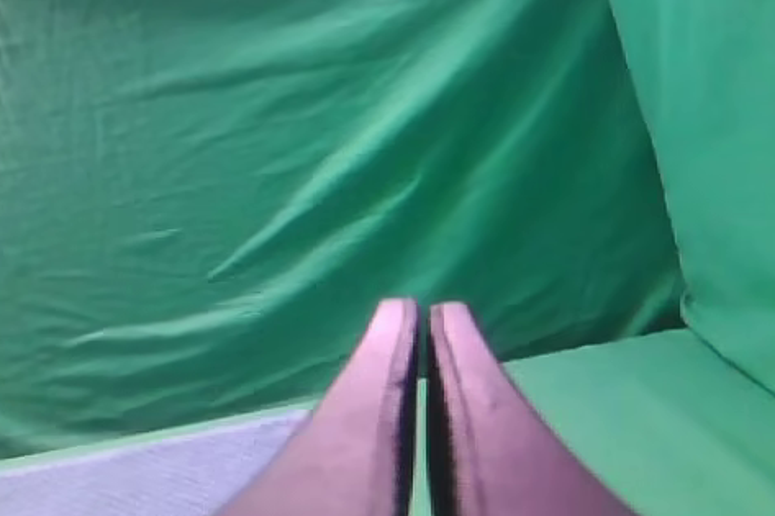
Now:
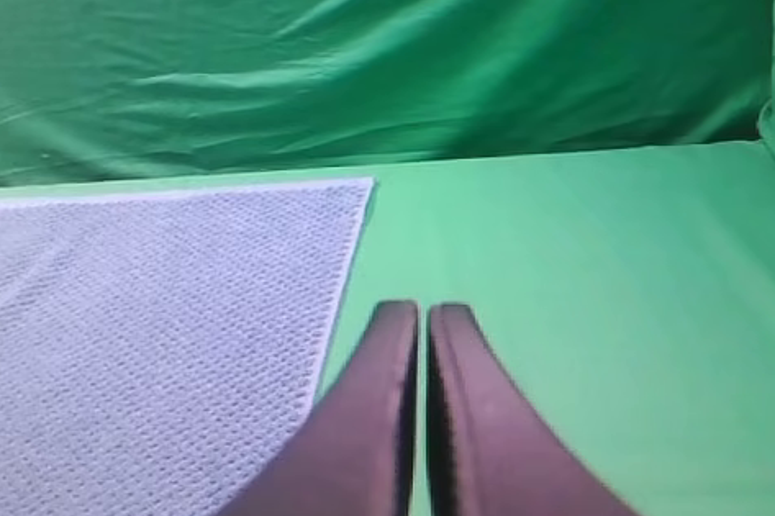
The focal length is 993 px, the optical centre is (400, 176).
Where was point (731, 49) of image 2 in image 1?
[638, 251]
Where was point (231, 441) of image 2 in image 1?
out of view
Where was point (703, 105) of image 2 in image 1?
[624, 310]
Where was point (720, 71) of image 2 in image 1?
[632, 274]
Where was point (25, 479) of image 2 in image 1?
out of view
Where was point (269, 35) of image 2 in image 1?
[201, 279]
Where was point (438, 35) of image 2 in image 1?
[363, 261]
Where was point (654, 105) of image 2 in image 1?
[578, 315]
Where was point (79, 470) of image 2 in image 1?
out of view
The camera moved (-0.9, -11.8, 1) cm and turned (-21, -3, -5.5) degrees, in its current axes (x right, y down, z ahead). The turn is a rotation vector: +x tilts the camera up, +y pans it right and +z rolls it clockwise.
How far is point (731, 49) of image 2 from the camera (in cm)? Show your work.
Same point in image 1: (638, 251)
Lens distortion: small
Corrected for the turn = (638, 251) rotated by (21, 3, 5.5) degrees = (714, -96)
Disparity in y = -96 − 49 = -145 px
Pixels from centre = -96 − 176 = -272 px
Depth = (focal length × move down − pixels from centre × move ahead) ÷ disparity = (993 × (-11.8) − (-272) × 1) ÷ (-145) = (-11717.4 − (-272)) ÷ (-145) = -11445.4 ÷ (-145) = 78.9 cm
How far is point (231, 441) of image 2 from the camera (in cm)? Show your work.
Same point in image 1: out of view, so can't triangulate
Depth ≈ 55.9 cm
